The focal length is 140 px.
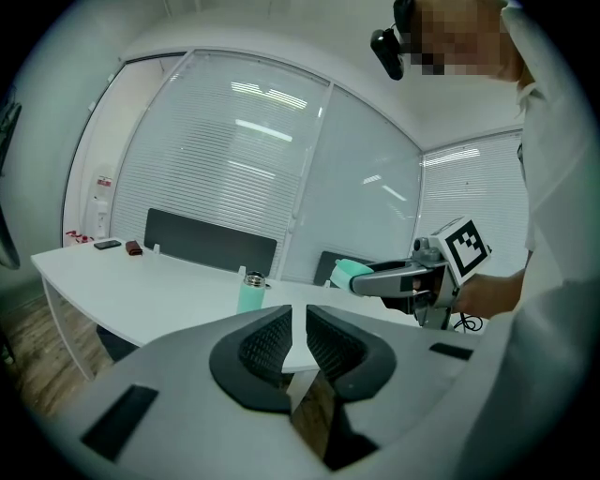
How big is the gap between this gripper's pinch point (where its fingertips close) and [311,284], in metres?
0.902

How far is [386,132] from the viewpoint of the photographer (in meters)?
1.050

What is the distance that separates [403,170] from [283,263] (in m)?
1.442

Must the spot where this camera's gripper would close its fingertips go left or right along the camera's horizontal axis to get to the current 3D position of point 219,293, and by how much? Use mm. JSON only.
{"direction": "left", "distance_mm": 348}

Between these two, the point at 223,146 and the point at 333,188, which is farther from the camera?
the point at 333,188

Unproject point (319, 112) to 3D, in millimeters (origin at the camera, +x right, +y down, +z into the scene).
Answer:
(146, -950, 851)

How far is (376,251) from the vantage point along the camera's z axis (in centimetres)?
112.0

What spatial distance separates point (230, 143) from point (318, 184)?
61.9cm

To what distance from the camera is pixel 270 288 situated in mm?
747

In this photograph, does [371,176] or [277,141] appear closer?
[277,141]

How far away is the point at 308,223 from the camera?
36.18 inches

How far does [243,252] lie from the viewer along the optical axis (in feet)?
2.587

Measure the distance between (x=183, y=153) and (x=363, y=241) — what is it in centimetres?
139.5

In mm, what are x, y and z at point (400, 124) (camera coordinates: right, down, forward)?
(1099, -1242, 1091)

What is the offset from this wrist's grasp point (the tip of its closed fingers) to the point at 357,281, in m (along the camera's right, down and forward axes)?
(0.068, 0.004, 0.065)

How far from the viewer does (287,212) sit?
0.872m

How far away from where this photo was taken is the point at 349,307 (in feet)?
2.384

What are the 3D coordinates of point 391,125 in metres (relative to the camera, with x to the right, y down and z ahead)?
(0.936, -1.157, 1.064)

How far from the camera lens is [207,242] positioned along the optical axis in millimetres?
722

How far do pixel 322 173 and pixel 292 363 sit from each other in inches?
39.32

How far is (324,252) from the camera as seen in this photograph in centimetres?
94.6

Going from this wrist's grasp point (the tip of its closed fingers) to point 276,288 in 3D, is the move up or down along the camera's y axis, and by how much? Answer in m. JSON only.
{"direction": "down", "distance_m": 0.231}

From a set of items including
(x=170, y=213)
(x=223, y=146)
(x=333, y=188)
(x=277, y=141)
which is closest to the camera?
(x=170, y=213)

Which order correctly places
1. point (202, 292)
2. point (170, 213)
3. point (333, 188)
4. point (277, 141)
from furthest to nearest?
1. point (333, 188)
2. point (277, 141)
3. point (170, 213)
4. point (202, 292)

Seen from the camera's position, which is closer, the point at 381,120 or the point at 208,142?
the point at 208,142

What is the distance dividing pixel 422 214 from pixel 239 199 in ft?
5.855

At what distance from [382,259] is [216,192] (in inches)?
53.85
